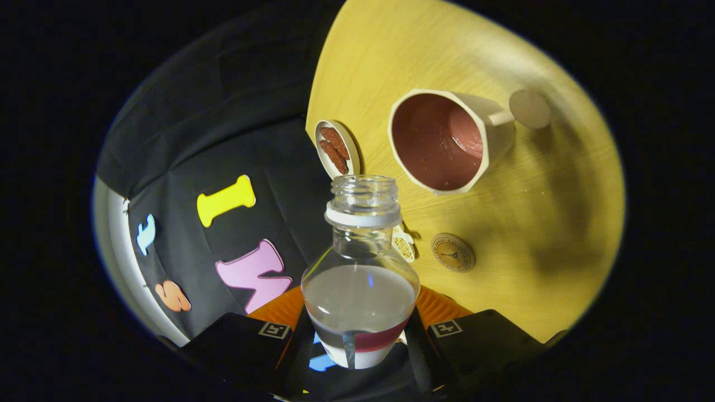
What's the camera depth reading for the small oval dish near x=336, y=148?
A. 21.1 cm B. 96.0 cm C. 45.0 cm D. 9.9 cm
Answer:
C.
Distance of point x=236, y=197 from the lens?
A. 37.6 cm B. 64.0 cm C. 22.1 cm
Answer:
B.
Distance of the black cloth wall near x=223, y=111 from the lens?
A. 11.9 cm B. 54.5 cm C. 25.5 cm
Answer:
B.
